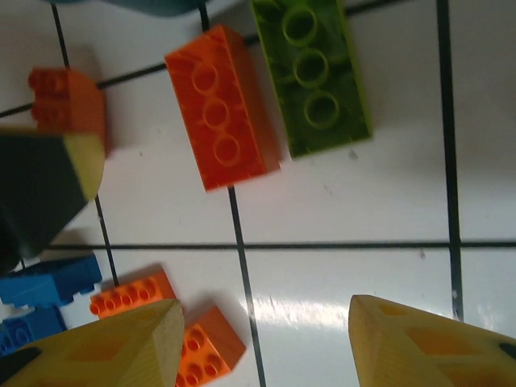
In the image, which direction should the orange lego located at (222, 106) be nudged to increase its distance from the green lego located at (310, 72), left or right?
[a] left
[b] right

a

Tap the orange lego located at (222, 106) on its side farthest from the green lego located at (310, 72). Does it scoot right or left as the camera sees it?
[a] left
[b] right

b

